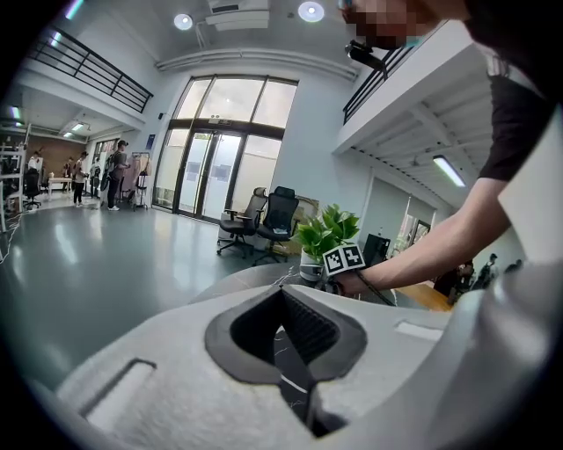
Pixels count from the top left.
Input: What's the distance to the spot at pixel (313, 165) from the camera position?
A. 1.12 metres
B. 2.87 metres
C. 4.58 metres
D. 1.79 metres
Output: B
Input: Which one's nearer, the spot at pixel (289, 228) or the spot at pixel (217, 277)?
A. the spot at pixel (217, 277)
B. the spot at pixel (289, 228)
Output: A
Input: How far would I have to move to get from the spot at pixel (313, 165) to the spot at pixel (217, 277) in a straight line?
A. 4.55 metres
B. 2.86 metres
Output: B
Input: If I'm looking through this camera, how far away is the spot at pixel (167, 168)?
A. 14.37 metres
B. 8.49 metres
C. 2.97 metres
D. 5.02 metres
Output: C
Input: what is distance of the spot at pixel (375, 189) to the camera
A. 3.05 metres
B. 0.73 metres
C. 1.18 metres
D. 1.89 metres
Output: A
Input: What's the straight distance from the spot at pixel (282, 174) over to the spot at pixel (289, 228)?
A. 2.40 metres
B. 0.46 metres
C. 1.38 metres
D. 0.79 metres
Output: C
